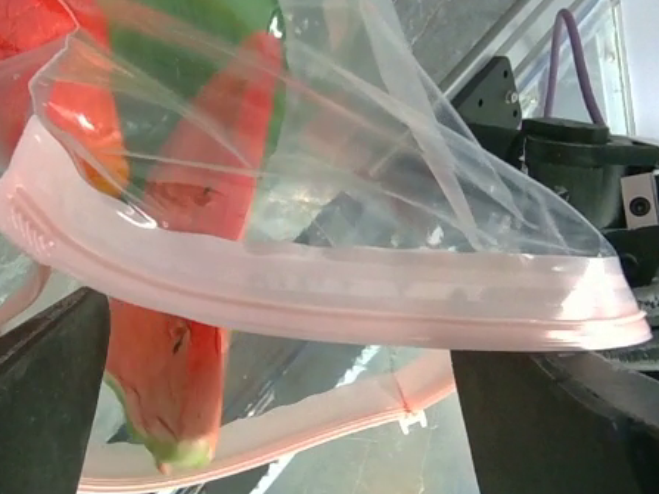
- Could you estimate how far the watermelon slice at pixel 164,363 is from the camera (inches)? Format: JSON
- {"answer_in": 5.7}
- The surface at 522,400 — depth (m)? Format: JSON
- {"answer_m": 0.106}
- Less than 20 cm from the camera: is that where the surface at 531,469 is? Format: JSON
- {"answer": true}
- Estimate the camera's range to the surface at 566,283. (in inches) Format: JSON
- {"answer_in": 4.4}
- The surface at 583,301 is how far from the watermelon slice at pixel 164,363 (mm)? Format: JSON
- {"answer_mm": 90}
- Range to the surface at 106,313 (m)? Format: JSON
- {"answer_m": 0.143}
